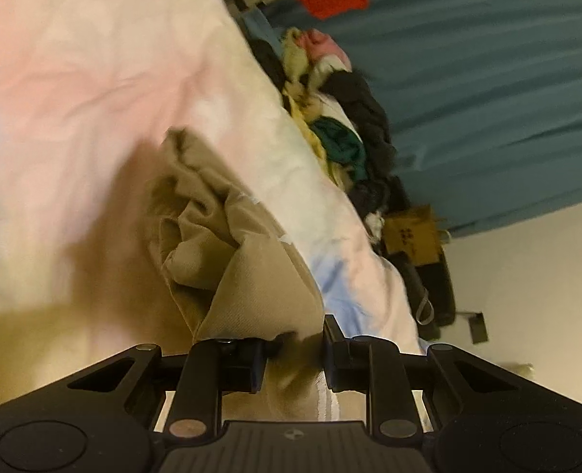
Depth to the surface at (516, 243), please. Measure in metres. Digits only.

1.91

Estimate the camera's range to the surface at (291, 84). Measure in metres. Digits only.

1.20

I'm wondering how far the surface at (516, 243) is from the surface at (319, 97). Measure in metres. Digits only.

1.56

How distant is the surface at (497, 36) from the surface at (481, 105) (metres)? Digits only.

0.36

